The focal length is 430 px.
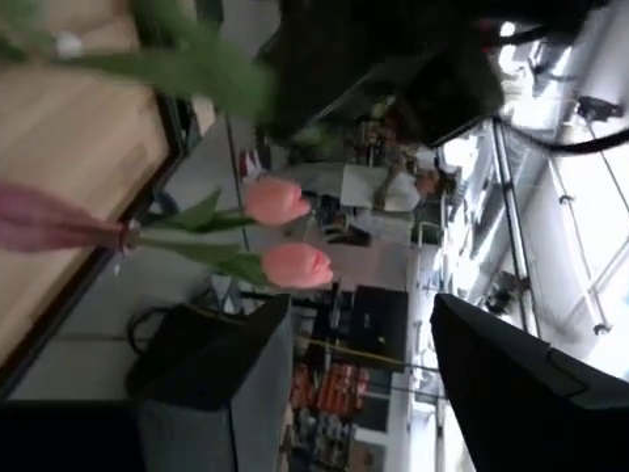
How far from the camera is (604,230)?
368.9 cm

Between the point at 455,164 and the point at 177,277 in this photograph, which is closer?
the point at 177,277

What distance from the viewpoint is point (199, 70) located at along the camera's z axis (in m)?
0.154

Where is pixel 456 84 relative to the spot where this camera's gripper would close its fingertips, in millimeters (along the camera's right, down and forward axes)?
(60, -98, 110)

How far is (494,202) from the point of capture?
17.538ft

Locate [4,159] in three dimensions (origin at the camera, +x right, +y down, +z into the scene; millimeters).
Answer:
(-303, -75, 421)

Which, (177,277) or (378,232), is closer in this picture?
(177,277)

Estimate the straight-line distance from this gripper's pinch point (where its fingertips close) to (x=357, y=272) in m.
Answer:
5.452

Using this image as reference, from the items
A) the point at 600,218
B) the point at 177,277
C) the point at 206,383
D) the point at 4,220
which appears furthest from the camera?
the point at 600,218

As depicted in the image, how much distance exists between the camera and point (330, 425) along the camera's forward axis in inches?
149.46

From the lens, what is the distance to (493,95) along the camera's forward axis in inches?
8.71

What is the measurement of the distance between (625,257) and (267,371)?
13.696 ft

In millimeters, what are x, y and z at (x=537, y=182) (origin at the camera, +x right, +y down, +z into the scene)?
(2635, -625, 4933)

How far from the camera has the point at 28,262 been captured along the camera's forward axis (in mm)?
470

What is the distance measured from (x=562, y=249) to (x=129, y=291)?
4.087 m

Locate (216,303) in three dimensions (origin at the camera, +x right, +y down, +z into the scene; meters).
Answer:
(-0.724, 0.502, 3.191)

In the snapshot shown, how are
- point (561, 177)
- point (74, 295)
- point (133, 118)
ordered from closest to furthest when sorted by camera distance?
point (74, 295)
point (133, 118)
point (561, 177)

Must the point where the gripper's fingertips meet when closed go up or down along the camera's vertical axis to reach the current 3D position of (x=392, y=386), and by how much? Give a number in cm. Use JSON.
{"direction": "down", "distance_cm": 157.0}

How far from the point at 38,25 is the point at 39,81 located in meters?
0.054

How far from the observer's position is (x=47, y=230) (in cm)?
40.5

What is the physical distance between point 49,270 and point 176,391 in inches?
20.78

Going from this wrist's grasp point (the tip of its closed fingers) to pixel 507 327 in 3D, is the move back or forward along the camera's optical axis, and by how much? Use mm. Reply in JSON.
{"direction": "back", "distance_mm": 26}

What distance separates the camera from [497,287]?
5.527m

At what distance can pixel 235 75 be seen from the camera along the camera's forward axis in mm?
157

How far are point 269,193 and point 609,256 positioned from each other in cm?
415.9

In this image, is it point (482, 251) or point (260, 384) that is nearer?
point (260, 384)

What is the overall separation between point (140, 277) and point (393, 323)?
67.40 inches
